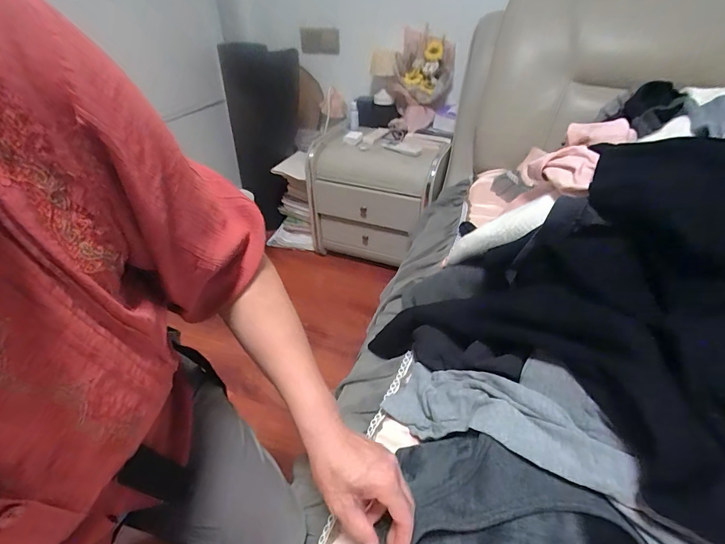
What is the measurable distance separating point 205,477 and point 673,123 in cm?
73.9

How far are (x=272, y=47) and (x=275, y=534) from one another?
175.7 centimetres

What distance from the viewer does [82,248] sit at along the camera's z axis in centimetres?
21.7

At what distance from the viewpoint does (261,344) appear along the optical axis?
0.384 meters

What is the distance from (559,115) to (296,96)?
1075 mm

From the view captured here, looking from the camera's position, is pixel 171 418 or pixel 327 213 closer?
pixel 171 418

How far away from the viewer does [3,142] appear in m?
0.178

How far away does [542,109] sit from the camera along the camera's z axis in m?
1.113

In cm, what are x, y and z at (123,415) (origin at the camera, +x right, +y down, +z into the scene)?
(-16.1, 9.7, 25.7)

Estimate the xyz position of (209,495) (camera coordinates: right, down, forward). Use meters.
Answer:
(-0.170, 0.249, 0.424)

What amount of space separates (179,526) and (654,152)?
0.691 m

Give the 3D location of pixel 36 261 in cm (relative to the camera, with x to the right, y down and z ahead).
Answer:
(-16.5, -0.5, 19.2)

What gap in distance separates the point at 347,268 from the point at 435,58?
2.710 feet

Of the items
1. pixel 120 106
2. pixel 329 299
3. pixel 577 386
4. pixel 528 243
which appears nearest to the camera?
pixel 120 106

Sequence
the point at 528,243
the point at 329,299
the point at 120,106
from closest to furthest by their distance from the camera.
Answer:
the point at 120,106 < the point at 528,243 < the point at 329,299

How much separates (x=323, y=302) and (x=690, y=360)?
114.9cm

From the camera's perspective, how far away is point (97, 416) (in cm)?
23.9

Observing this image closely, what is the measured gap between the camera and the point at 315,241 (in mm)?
1596

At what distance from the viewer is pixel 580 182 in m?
0.468

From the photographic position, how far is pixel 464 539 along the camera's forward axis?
387mm

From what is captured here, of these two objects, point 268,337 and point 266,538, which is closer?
point 268,337

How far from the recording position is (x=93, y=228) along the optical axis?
0.220 metres

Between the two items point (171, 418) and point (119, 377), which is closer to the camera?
point (119, 377)
